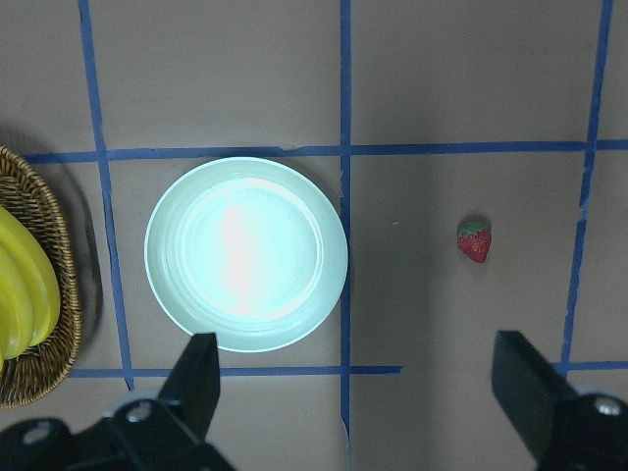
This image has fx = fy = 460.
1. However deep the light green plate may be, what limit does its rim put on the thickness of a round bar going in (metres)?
0.188
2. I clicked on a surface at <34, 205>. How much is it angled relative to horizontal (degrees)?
16
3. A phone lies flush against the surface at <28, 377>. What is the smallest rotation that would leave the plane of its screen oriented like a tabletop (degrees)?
37
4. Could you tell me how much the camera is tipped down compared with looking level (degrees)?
76
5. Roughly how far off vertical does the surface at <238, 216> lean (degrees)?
89
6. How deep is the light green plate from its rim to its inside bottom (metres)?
0.015
